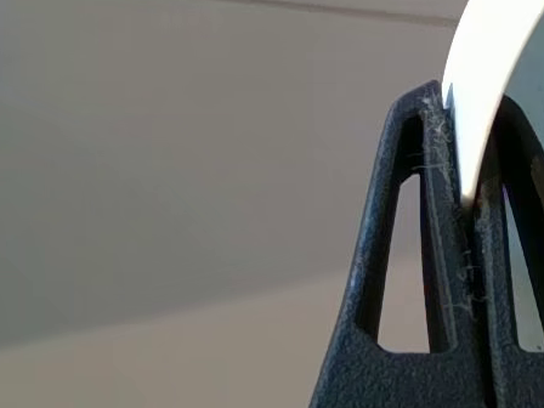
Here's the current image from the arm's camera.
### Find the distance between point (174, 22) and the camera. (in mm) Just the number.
457

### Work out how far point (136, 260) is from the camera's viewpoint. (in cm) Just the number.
34.1

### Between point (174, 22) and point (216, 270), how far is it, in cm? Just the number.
17.2

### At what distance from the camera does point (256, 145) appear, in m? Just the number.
0.412

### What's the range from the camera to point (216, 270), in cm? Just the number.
35.2

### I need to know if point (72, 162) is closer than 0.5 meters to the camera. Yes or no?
Yes

